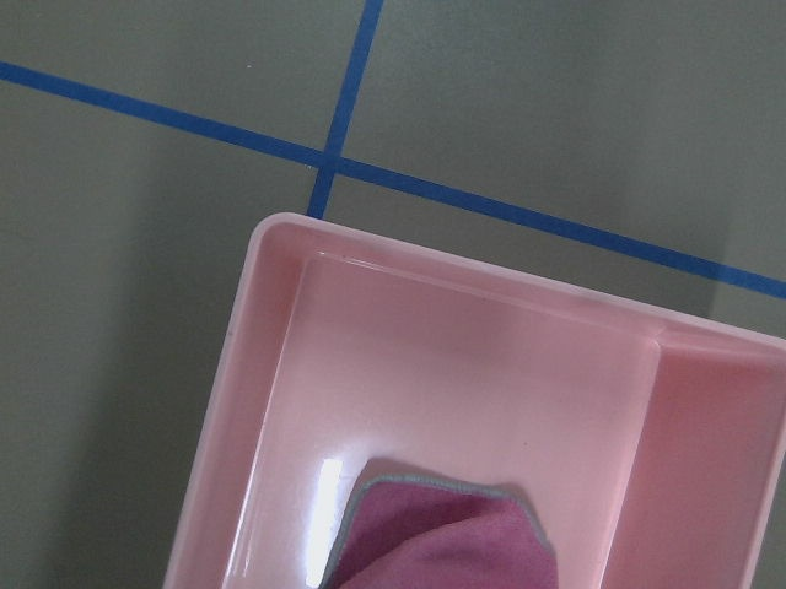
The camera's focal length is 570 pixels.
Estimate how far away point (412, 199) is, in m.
0.33
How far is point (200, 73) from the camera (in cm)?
32.8
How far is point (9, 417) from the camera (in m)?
0.33
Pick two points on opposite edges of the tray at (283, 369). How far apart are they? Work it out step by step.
True size: about 24.3 cm
Opposite edges: (211, 397), (761, 536)
Size in the image = sqrt((761 - 211)^2 + (536 - 397)^2) = 567 px
